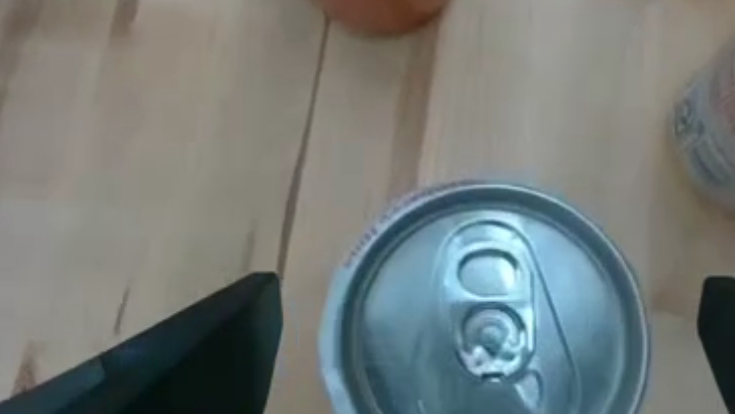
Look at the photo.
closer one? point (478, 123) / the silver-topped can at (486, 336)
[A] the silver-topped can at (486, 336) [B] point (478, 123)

[A] the silver-topped can at (486, 336)

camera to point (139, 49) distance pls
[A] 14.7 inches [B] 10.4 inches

[B] 10.4 inches

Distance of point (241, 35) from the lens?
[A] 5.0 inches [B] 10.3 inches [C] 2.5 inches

[B] 10.3 inches

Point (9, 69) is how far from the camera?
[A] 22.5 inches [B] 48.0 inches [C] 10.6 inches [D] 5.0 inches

[C] 10.6 inches

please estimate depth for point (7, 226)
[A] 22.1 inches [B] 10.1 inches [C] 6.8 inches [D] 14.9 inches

[B] 10.1 inches

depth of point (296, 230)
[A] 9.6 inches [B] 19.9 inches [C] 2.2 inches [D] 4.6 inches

[A] 9.6 inches

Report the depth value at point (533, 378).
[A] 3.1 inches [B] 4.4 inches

[B] 4.4 inches

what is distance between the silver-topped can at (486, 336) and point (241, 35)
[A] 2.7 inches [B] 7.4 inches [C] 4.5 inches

[B] 7.4 inches

